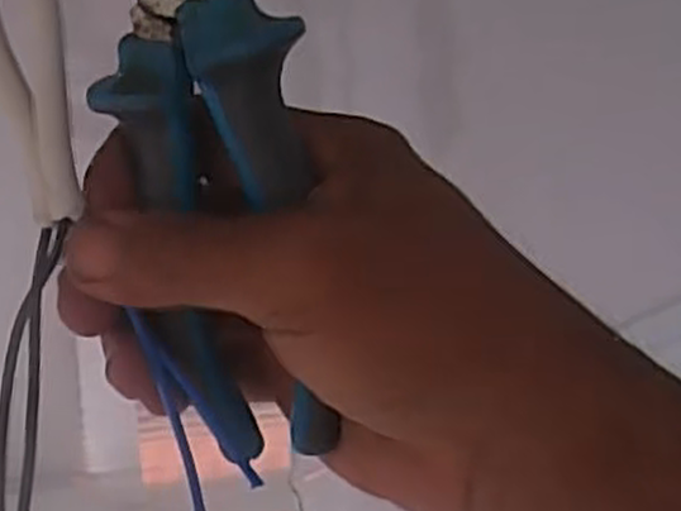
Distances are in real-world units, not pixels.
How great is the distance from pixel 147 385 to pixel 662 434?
0.386ft

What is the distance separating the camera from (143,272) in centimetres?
21.9

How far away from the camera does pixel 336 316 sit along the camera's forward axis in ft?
0.672

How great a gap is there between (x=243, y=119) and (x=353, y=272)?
0.044m

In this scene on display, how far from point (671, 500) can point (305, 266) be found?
8.6 cm

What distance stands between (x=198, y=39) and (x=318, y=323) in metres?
0.068

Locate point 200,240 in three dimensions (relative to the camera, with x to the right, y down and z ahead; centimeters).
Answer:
(-3.2, -0.3, 21.4)

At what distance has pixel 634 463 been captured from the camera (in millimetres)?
205

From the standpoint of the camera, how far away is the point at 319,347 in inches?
8.13

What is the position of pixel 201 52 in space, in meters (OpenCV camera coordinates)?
(-0.031, -0.045, 0.209)

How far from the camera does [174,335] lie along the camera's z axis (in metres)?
0.243

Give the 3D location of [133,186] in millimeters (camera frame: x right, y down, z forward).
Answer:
(-51, -17, 232)

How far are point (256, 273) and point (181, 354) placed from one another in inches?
1.96

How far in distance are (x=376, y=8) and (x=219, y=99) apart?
1.065 metres

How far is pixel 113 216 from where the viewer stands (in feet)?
0.747

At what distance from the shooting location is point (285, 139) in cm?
22.7

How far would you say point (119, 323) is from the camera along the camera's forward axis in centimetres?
23.5

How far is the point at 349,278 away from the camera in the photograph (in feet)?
0.674
